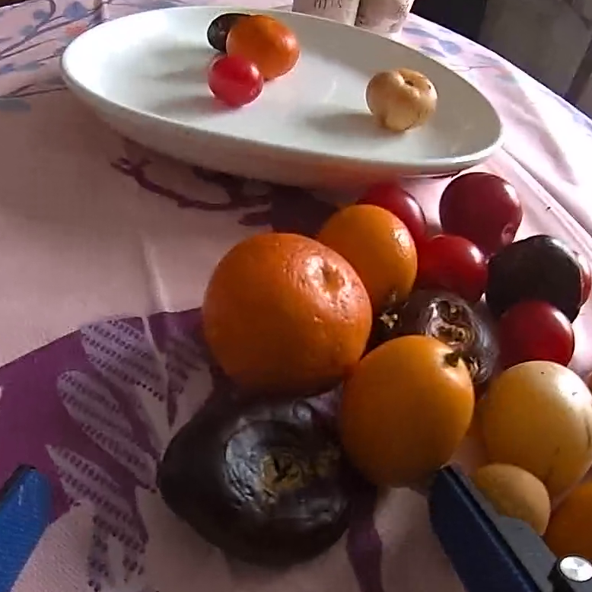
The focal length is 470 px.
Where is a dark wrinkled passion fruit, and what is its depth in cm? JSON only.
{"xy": [263, 479], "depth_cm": 10.2}
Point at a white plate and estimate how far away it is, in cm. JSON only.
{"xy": [310, 129], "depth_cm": 22.6}
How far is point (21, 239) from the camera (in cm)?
16.5
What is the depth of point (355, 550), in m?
0.11
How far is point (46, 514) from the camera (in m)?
0.11
